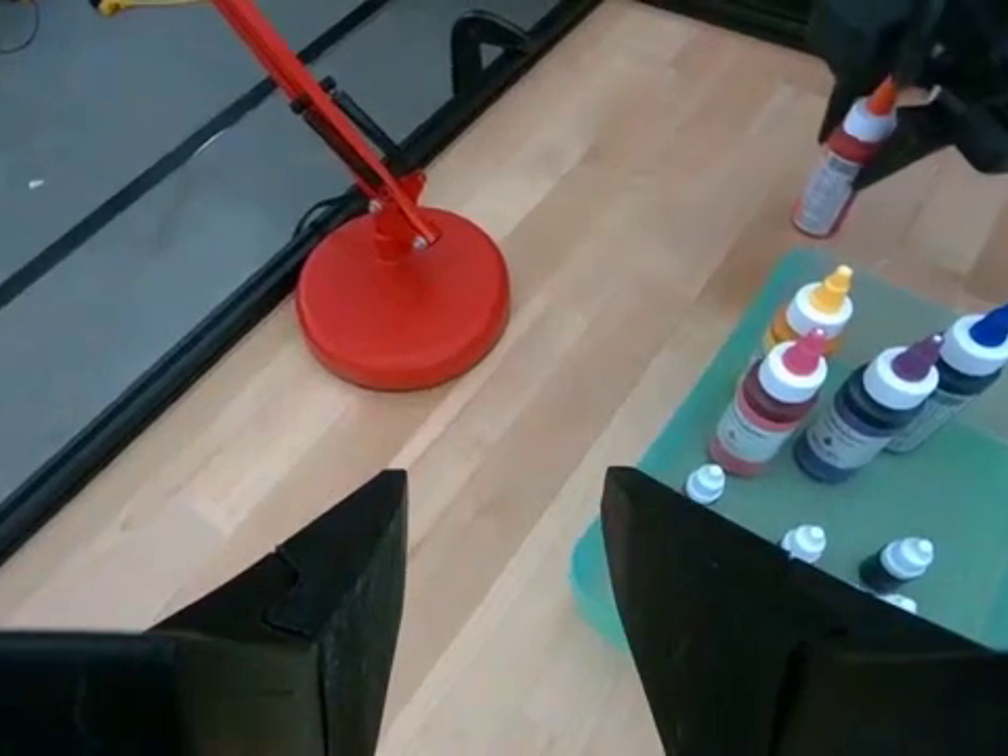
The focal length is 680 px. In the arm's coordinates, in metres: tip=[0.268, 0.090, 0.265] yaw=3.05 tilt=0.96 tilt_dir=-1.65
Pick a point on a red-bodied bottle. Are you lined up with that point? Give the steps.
Red-bodied bottle: pixel (773, 402)
Where the gripper would land if lowered vertically: (464, 745)
Offset right in the picture: about 0.157 m
Offset up in the picture: about 0.140 m
Picture right, in the arm's axes = (cos(yaw), sin(yaw)) = (cos(3.05), sin(3.05)) = (-0.996, 0.091)
Picture up, in the arm's axes = (-sin(yaw), cos(yaw)) = (-0.091, -0.996)
Move = offset right * picture right + offset up * picture up = 0.157 * (-0.996, 0.091) + 0.140 * (-0.091, -0.996) = (-0.169, -0.125) m
Goal = tip + move = (0.268, 0.090) + (-0.169, -0.125) = (0.099, -0.035) m
Distance to move = sqrt((-0.169)^2 + (-0.125)^2) = 0.210 m
Lined up (within 0.02 m)? 0.210 >= 0.02, so no
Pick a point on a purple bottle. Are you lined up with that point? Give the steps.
Purple bottle: pixel (880, 397)
Where the gripper would land if lowered vertically: (464, 745)
Offset right in the picture: about 0.204 m
Offset up in the picture: about 0.135 m
Picture right, in the arm's axes = (cos(yaw), sin(yaw)) = (cos(3.05), sin(3.05)) = (-0.996, 0.091)
Picture up, in the arm's axes = (-sin(yaw), cos(yaw)) = (-0.091, -0.996)
Move = offset right * picture right + offset up * picture up = 0.204 * (-0.996, 0.091) + 0.135 * (-0.091, -0.996) = (-0.215, -0.116) m
Goal = tip + move = (0.268, 0.090) + (-0.215, -0.116) = (0.053, -0.026) m
Distance to move = sqrt((-0.215)^2 + (-0.116)^2) = 0.244 m
Lined up (within 0.02 m)? 0.244 >= 0.02, so no
